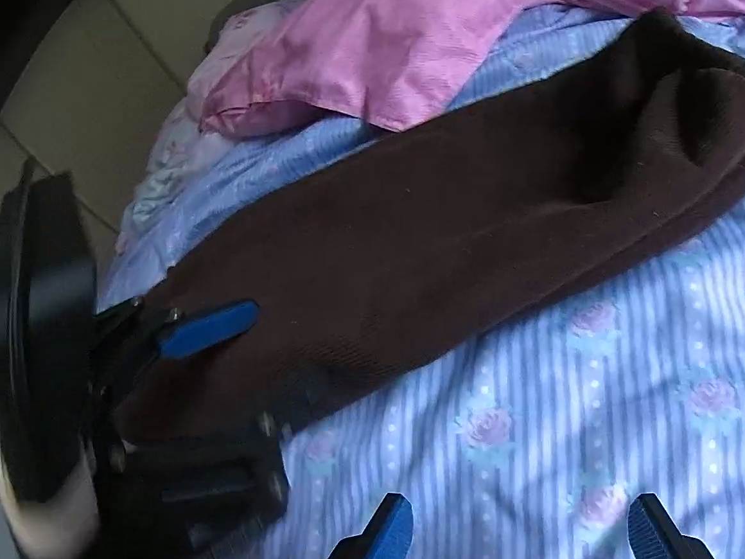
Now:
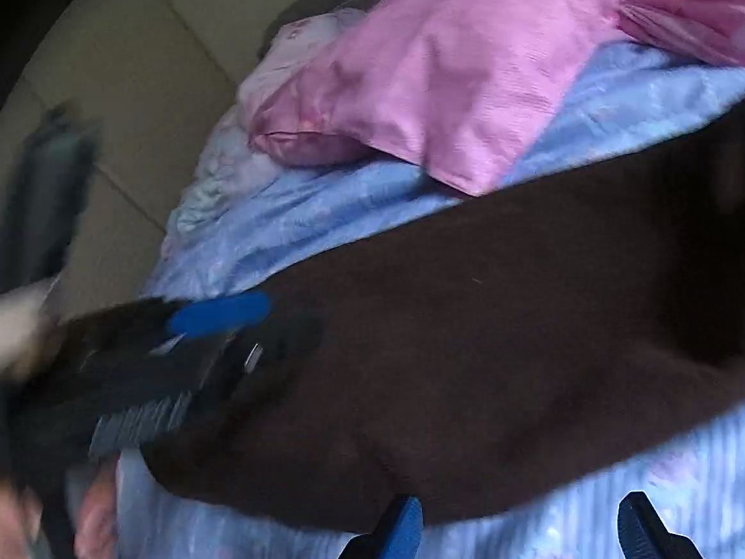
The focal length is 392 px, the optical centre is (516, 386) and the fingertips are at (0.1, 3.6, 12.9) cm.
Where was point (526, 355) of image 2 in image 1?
[449, 237]
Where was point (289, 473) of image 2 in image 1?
[244, 379]
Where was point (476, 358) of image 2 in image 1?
[406, 247]
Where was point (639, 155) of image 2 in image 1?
[548, 79]
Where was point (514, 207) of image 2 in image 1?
[438, 131]
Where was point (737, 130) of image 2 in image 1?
[623, 43]
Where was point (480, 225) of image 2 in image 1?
[407, 148]
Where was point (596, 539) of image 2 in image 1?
[527, 392]
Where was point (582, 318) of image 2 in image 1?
[497, 203]
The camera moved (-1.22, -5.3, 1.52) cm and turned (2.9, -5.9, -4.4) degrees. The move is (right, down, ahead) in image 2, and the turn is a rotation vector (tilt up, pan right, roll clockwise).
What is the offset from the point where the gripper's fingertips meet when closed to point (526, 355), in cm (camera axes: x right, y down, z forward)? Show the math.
In image 1: (449, 237)
Lens distortion: too large to triangulate
Depth by eye ≈ 18.0 cm
Right of the camera = (x − centre x) × depth ÷ focal length = (526 − 516) × 18.0 ÷ 392 = 0.5 cm
Down from the camera = (y − centre y) × depth ÷ focal length = (355 − 386) × 18.0 ÷ 392 = -1.4 cm
From the fingertips = (right, down, depth) − fingertips = (0.5, -1.4, 18.0) − (0.1, 3.6, 12.9) = (0.4, -5.0, 5.1) cm
Between the fingers? no
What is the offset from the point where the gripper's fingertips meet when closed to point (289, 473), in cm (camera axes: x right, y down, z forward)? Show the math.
In image 1: (244, 379)
Lens distortion: too large to triangulate
Depth by eye ≈ 18.6 cm
Right of the camera ≈ -12.6 cm
Down from the camera ≈ 4.8 cm
From the fingertips = (right, down, depth) − fingertips = (-12.6, 4.8, 18.6) − (0.1, 3.6, 12.9) = (-12.7, 1.2, 5.7) cm
Between the fingers? no
